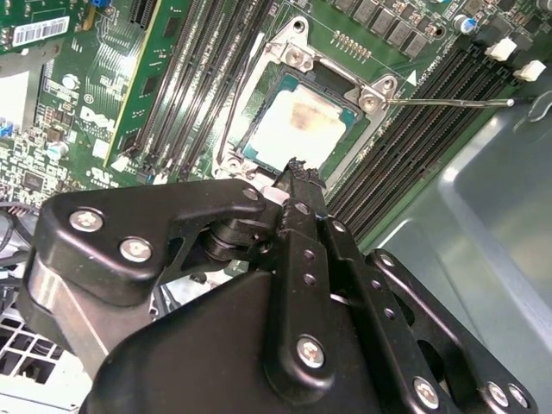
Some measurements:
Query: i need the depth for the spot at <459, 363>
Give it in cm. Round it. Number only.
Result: 9
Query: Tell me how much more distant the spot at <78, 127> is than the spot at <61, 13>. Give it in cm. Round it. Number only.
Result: 6
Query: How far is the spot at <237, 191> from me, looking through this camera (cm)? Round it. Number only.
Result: 11
